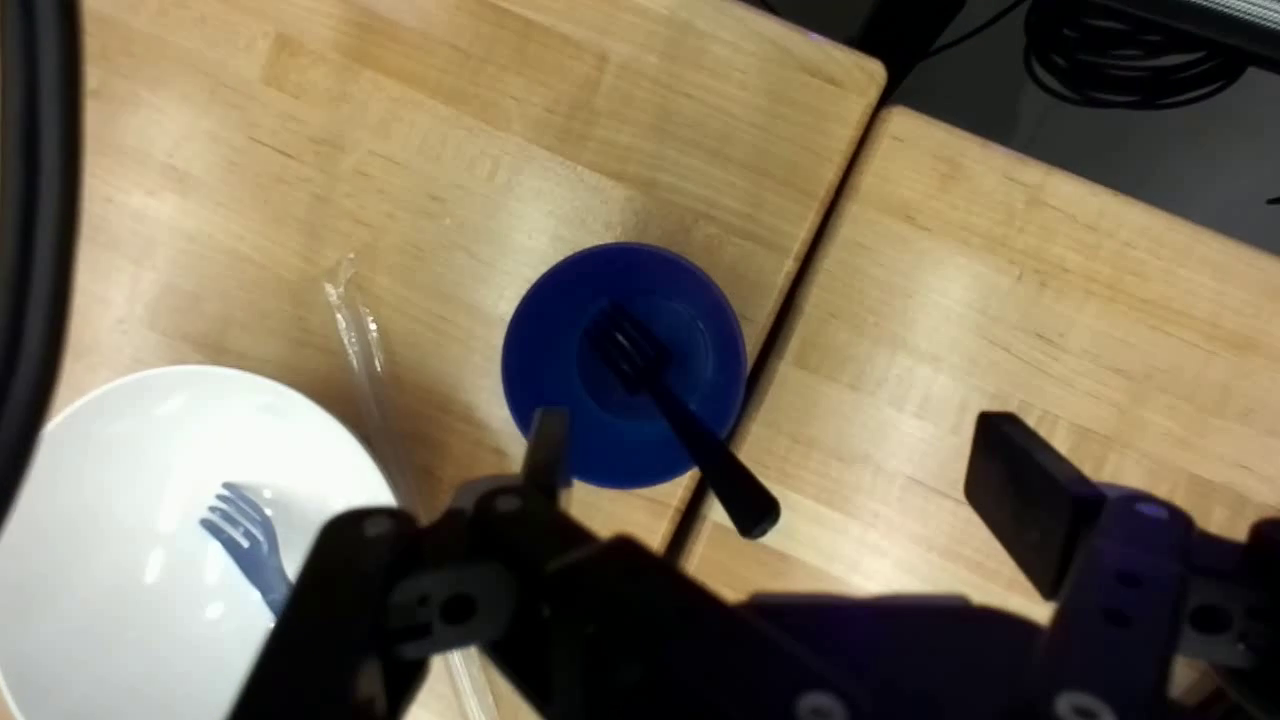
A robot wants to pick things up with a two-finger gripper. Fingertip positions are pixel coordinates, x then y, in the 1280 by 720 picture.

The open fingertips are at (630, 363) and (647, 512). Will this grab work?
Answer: Yes

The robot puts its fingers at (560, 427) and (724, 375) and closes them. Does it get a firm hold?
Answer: No

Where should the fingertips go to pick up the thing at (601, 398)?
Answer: [[528, 427], [754, 346]]

